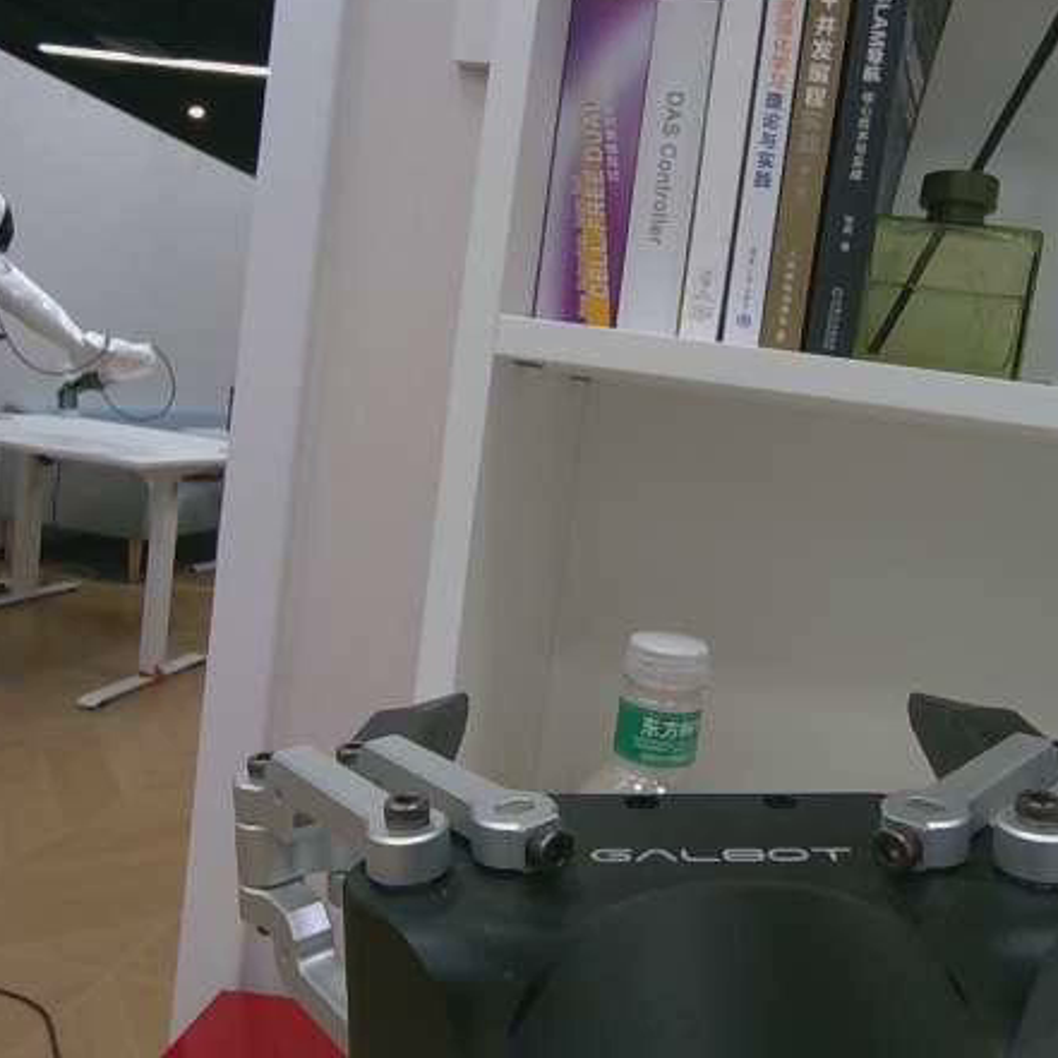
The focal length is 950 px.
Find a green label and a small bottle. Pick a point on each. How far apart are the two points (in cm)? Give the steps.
Green label: pixel (651, 735), depth ≈ 44.0 cm
Small bottle: pixel (668, 668), depth ≈ 44.1 cm
Offset across the image ≈ 3.2 cm
Depth offset = 44.1 - 44.0 = 0.1 cm
Straight-line distance = √(offset across the image² + depth offset²) = √(3.2² + 0.1²) = 3.2 cm
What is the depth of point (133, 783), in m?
2.259
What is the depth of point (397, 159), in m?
0.670
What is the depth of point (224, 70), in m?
5.328
